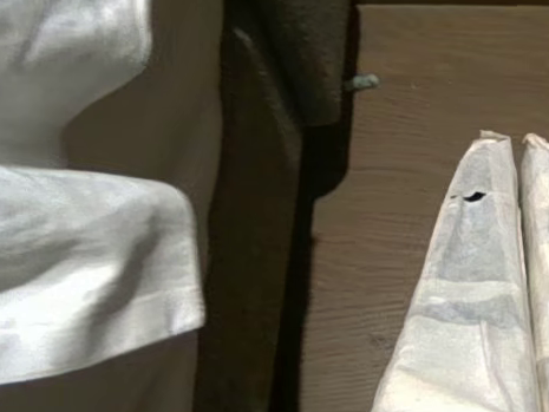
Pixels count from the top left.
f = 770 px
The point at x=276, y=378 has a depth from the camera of 30.2 inches.
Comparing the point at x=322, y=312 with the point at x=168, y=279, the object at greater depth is the point at x=322, y=312.
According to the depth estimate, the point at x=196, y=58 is 18.5 inches from the camera.
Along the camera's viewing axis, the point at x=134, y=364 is 14.3 inches out.
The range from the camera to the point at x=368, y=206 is 32.7 inches.
